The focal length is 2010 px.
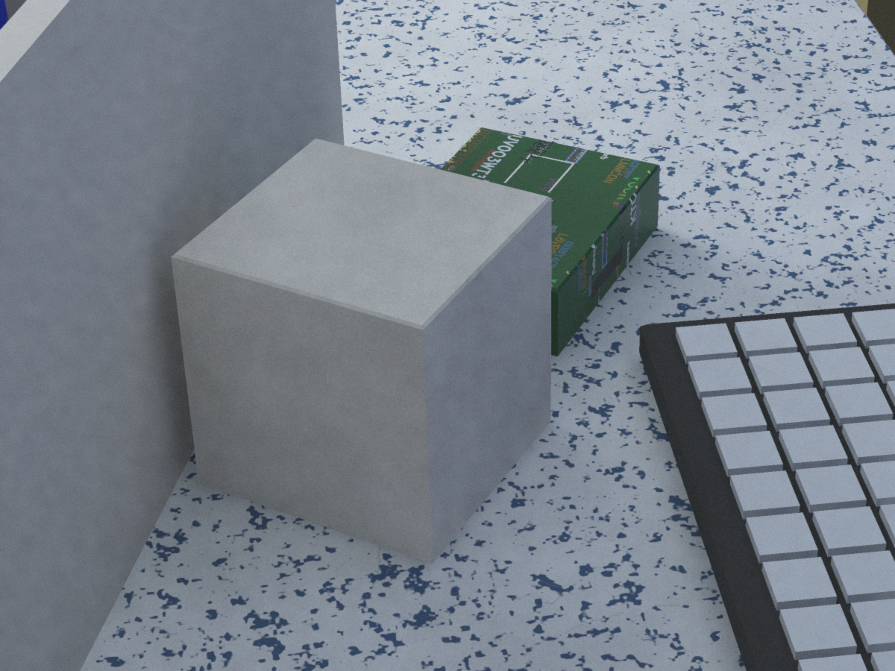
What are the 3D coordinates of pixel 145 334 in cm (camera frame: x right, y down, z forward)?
(-8.5, 0.0, 56.3)

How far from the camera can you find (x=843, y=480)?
22.40 inches

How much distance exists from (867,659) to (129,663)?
0.19 m

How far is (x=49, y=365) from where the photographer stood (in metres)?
0.50

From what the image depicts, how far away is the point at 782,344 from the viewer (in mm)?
625

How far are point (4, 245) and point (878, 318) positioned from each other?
0.29m

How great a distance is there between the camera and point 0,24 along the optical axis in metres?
0.62

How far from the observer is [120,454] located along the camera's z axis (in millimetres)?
552

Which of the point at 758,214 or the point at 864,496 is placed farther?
the point at 758,214

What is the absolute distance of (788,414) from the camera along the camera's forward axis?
59.5cm

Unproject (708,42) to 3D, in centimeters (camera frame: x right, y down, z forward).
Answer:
(10.9, -12.2, 83.9)

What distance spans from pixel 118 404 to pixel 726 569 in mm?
171

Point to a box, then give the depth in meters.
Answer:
[368, 344], 0.536 meters

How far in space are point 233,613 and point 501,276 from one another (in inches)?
4.69

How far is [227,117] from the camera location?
618 mm

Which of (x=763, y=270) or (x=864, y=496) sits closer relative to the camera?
(x=864, y=496)

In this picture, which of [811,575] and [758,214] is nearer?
[811,575]

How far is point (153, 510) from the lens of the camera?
0.58 m
